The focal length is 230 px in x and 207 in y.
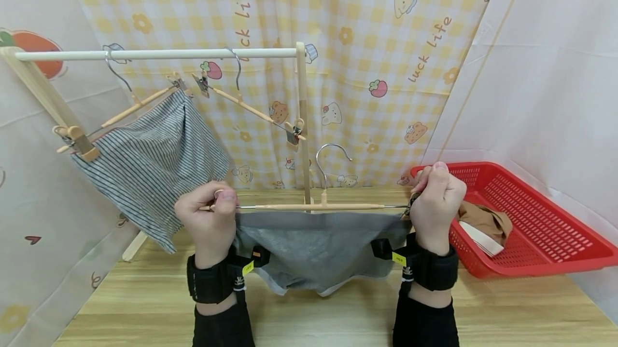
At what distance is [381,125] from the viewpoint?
57.1cm

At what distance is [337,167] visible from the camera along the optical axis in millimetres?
689

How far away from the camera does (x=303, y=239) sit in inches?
12.59

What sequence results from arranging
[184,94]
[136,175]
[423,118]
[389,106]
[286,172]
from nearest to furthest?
1. [136,175]
2. [184,94]
3. [389,106]
4. [423,118]
5. [286,172]

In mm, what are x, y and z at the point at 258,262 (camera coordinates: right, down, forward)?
(-77, 143, 323)

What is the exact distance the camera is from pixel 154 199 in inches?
16.23

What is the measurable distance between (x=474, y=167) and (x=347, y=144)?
38.7 centimetres

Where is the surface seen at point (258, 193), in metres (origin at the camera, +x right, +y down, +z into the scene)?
(-0.172, 0.072, 0.713)

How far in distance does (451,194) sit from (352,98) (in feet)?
1.127

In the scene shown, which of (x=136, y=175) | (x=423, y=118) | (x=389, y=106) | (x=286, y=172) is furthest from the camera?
(x=286, y=172)

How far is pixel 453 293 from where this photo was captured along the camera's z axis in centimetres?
45.6

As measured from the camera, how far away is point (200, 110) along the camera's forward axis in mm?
567

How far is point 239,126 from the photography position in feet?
1.898

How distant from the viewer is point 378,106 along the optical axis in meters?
0.532

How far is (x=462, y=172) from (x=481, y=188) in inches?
2.79

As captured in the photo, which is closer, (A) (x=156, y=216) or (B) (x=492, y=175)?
(A) (x=156, y=216)

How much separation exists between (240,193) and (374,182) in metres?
0.421

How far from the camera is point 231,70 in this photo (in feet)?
1.603

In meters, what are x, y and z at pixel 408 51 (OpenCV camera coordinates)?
(0.204, -0.288, 0.478)

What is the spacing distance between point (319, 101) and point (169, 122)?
328 millimetres

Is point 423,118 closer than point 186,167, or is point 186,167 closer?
point 186,167

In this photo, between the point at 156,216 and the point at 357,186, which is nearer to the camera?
the point at 156,216

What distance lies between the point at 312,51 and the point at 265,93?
0.145 meters
